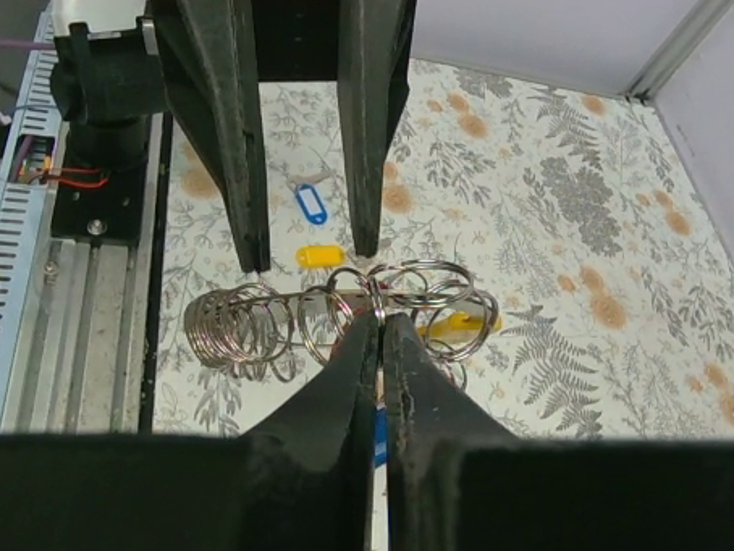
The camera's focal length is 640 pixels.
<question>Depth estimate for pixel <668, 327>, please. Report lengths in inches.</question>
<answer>27.9</answer>
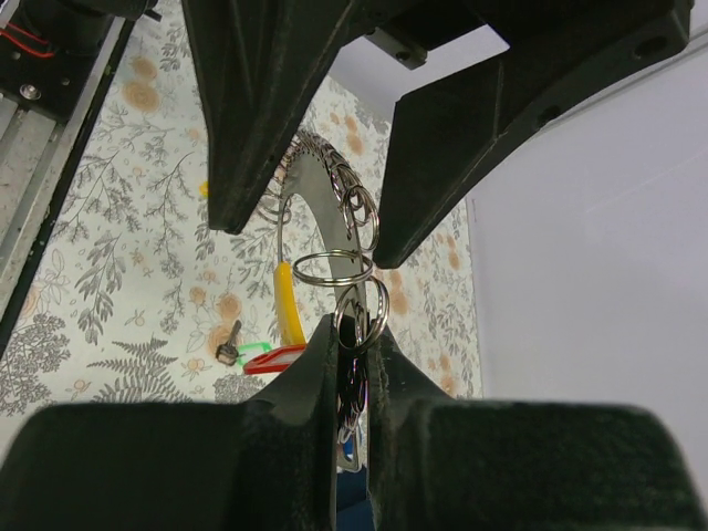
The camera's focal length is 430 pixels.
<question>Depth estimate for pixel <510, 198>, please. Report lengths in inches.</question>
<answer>36.4</answer>
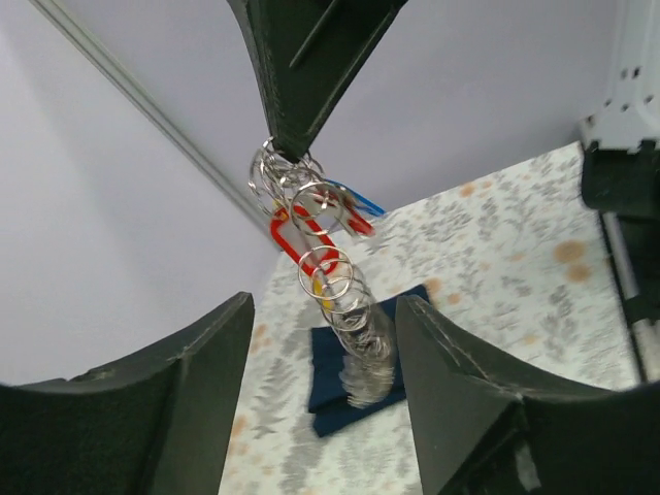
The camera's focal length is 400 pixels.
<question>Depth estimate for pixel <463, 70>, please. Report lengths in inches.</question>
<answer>26.6</answer>
